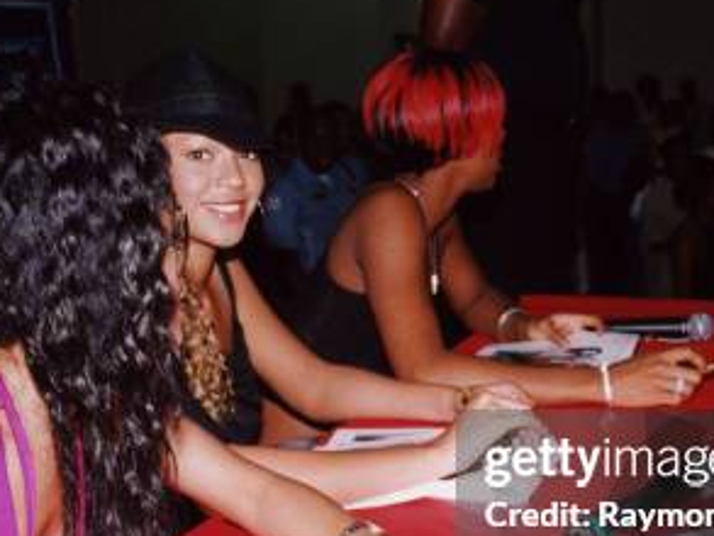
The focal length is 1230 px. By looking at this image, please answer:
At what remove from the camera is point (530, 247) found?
341cm

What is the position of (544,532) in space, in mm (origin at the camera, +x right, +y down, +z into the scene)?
(221, 312, 1453)

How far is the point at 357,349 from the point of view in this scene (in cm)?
253

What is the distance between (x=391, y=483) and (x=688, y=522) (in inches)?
15.2

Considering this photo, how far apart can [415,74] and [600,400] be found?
837mm

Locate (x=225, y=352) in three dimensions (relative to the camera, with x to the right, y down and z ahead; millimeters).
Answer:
(-231, 148, 2154)

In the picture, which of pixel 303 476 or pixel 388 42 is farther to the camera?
pixel 388 42

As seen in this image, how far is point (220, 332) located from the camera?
215 cm

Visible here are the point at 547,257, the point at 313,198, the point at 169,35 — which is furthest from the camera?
the point at 169,35

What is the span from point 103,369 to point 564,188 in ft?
7.77

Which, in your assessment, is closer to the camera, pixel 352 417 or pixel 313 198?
pixel 352 417

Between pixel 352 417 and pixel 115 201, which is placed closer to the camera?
pixel 115 201

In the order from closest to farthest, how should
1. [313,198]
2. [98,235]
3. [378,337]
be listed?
1. [98,235]
2. [378,337]
3. [313,198]

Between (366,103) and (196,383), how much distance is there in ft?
2.83

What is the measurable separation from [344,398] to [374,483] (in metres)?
0.48

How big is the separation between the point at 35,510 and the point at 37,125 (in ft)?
1.23

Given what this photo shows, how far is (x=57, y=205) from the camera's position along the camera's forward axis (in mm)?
1184

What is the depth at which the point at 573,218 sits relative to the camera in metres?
3.59

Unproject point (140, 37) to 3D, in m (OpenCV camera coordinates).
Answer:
(-1.41, -1.49, 8.03)

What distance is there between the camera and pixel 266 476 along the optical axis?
58.8 inches

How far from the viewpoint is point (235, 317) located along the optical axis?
7.17 feet

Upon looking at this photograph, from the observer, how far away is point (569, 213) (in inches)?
138

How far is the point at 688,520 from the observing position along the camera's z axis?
1.47 metres
